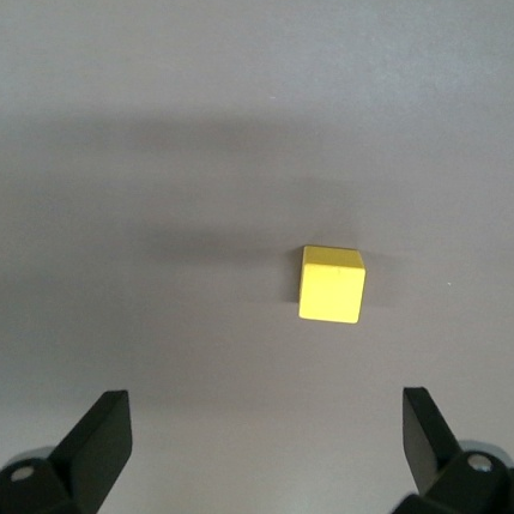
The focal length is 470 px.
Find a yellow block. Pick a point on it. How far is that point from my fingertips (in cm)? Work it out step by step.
Where the fingertips would meet: pixel (267, 397), depth ≈ 16.4 cm
Yellow block: pixel (333, 271), depth ≈ 37.2 cm
Forward = object depth − fingertip depth = 37.2 − 16.4 = 20.8 cm
Right of the fingertips ≈ 4.0 cm
Down from the fingertips ≈ -2.5 cm
Straight-line distance = √(forward² + right² + down²) = √(20.8² + 4.0² + (-2.5)²) = 21.3 cm
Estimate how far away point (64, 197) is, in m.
0.41
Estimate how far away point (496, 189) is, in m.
0.40
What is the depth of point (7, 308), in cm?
43.7
